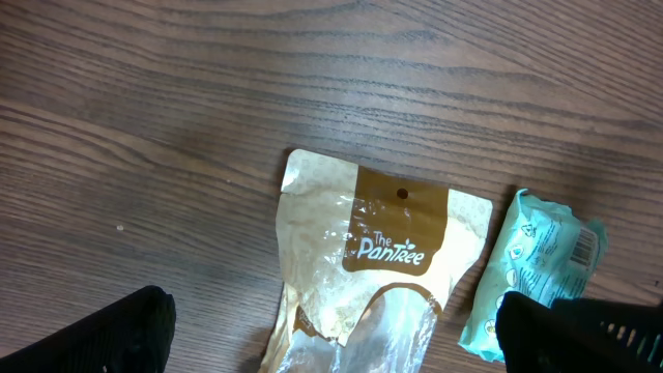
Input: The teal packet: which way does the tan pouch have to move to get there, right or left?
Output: Right.
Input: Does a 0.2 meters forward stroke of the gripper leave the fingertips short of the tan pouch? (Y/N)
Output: N.
